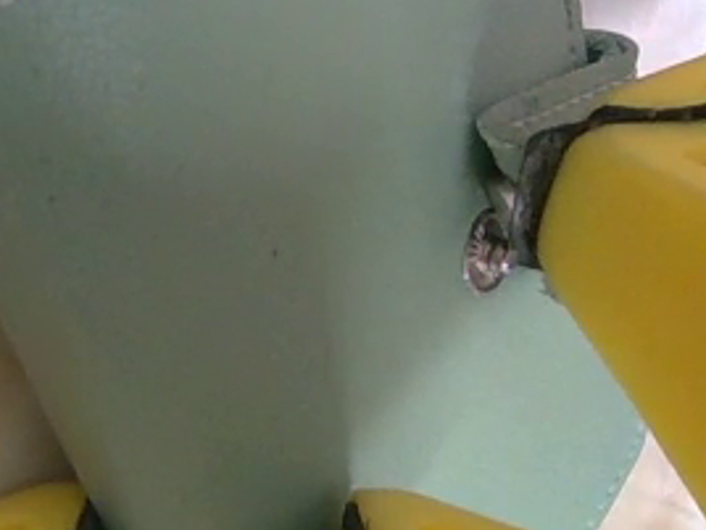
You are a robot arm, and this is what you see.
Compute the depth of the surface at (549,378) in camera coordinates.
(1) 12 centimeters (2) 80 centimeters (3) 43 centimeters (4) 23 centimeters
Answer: 1
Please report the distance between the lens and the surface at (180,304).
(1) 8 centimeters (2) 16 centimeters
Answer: 1
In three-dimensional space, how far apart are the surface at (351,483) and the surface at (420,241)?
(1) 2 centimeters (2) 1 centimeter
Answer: 1
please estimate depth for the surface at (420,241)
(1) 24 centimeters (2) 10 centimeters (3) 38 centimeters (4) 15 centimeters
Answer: 2
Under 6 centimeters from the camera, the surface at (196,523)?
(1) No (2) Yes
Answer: 1
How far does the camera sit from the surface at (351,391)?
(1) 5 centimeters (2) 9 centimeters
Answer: 2
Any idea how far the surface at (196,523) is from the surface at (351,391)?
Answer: 2 centimeters.
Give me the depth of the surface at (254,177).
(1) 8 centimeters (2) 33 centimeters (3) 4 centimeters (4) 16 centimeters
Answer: 1
